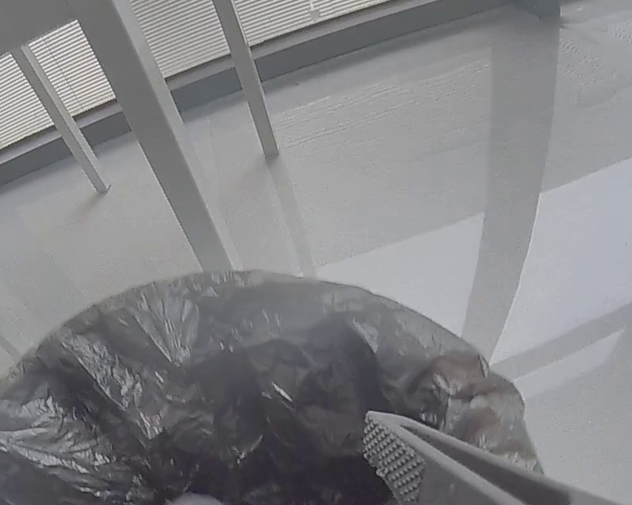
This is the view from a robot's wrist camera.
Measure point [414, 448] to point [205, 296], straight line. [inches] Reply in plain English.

The straight-line distance between point [414, 448] and point [205, 296] is 4.4in.

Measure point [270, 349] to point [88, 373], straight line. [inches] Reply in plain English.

The straight-line distance between point [270, 349] and point [88, 373] is 3.4in.

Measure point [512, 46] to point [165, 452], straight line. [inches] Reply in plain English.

The straight-line distance between point [512, 46] and point [165, 452] is 35.4in.

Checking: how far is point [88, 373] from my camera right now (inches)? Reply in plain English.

The image puts point [88, 373] at a depth of 6.5in.

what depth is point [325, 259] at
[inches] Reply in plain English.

The camera sees point [325, 259] at a depth of 19.8in.

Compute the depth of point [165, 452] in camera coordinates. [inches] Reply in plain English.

In this image, the depth of point [165, 452] is roughly 6.8in.

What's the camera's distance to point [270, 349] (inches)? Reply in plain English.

Looking through the camera, point [270, 349] is about 6.3in away.

